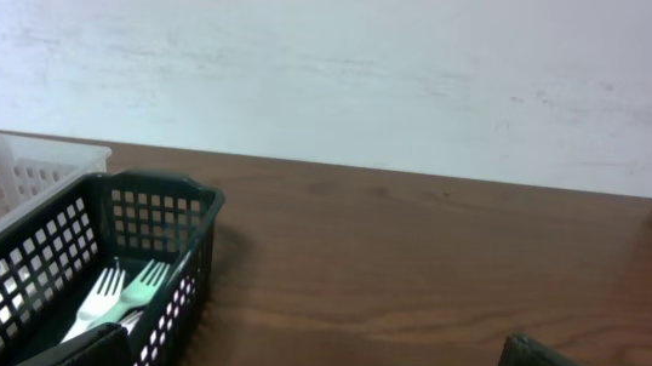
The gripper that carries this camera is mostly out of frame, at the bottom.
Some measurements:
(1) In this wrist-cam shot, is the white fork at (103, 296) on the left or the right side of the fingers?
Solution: left
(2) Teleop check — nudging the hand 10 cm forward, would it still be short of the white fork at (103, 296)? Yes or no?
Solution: yes
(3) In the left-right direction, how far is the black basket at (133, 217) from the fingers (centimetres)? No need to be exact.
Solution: 16 cm left
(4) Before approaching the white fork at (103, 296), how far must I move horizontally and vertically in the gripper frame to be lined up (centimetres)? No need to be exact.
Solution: 18 cm left / 13 cm down
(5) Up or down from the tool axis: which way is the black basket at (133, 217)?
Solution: down
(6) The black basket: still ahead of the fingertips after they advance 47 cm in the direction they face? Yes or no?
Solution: no
